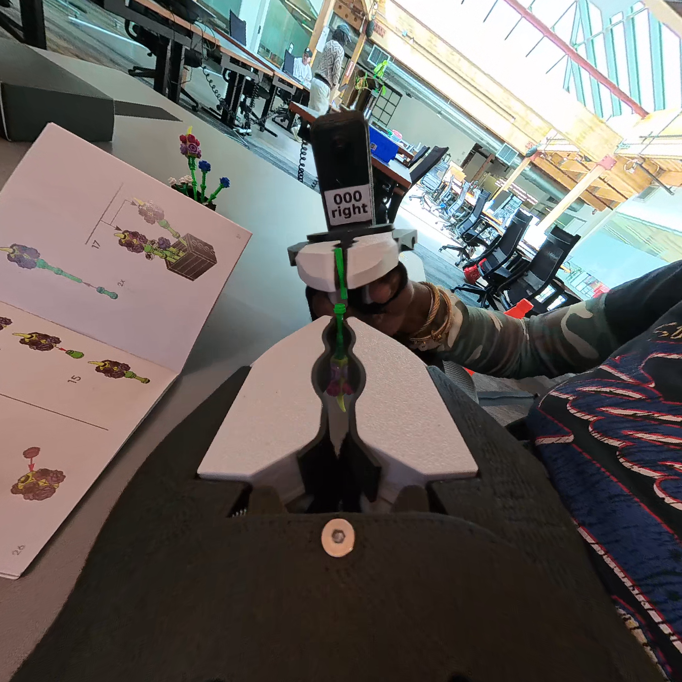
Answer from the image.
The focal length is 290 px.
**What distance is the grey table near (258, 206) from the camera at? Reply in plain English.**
The grey table near (258, 206) is at a depth of 439 millimeters.

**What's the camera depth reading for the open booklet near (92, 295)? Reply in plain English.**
As far as I can tell, the open booklet near (92, 295) is 164 millimeters from the camera.

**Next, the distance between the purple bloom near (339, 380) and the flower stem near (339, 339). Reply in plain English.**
Measured point to point, the purple bloom near (339, 380) and the flower stem near (339, 339) are 26 millimeters apart.

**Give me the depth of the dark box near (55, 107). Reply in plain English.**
As far as I can tell, the dark box near (55, 107) is 276 millimeters from the camera.

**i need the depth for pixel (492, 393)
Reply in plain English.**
Measured from the camera, pixel (492, 393) is 1883 millimeters away.

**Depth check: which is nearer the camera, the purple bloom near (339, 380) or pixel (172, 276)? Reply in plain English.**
Looking at the purple bloom near (339, 380) and pixel (172, 276), the camera sits closer to the purple bloom near (339, 380).

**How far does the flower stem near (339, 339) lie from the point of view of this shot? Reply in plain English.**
The depth of the flower stem near (339, 339) is 126 millimeters.

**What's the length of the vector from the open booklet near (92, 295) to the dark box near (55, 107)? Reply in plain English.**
Measured in 3D, the distance from the open booklet near (92, 295) to the dark box near (55, 107) is 265 millimeters.

